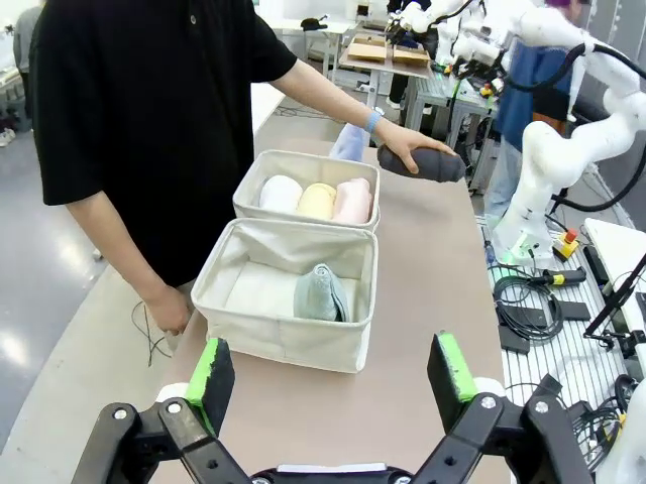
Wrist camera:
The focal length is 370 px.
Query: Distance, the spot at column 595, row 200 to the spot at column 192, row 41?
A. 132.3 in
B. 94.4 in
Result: A
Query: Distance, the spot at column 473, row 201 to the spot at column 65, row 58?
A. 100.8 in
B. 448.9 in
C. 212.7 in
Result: A
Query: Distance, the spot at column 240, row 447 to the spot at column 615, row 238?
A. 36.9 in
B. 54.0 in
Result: B
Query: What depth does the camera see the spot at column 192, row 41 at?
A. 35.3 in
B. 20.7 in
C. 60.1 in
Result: B
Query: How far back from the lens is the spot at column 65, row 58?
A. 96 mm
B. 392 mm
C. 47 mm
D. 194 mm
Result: B
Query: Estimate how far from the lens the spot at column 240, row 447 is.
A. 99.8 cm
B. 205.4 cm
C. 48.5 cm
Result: C
